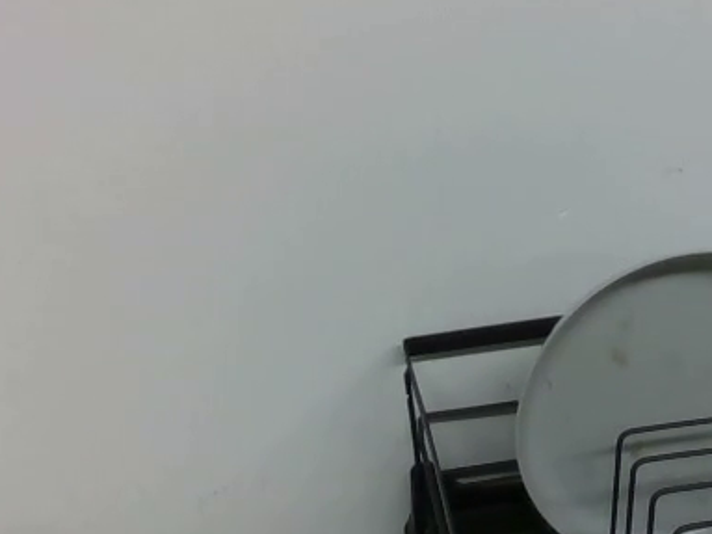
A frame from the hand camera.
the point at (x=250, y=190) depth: 0.63 meters.
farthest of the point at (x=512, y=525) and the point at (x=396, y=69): The point at (x=512, y=525).
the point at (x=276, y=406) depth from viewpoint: 0.69 meters.
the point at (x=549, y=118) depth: 0.63 meters.
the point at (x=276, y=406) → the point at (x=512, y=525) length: 0.17 meters.
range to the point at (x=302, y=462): 0.71 meters.
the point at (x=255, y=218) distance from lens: 0.64 meters.
